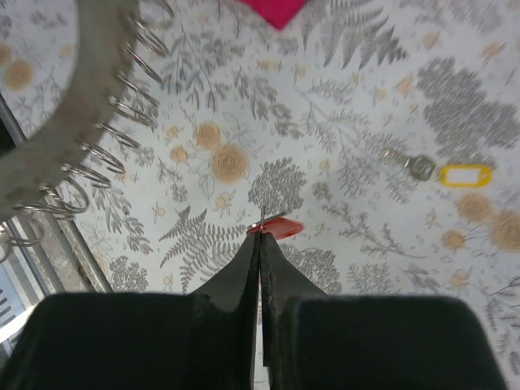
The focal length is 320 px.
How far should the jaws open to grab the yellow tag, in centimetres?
2.2
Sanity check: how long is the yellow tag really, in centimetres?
4.9
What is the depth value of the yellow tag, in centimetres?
31.1
